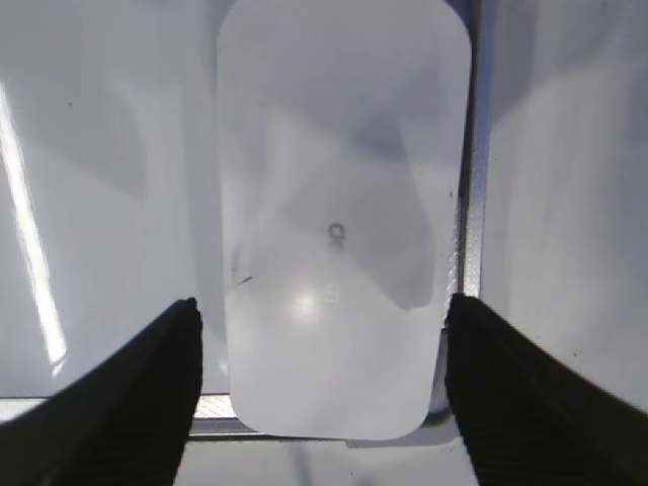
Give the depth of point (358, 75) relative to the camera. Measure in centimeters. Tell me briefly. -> Point (358, 75) appears at a camera distance of 12.7 cm.
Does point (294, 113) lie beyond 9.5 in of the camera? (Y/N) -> N
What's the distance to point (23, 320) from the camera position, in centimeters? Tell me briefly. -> Point (23, 320) is at a depth of 18.2 cm.
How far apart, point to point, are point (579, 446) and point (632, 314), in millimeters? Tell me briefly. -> Point (579, 446) and point (632, 314) are 144 mm apart.
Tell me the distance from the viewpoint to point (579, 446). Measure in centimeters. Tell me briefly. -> The distance between the lens and point (579, 446) is 6.5 cm.
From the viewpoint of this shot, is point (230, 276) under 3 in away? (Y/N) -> N
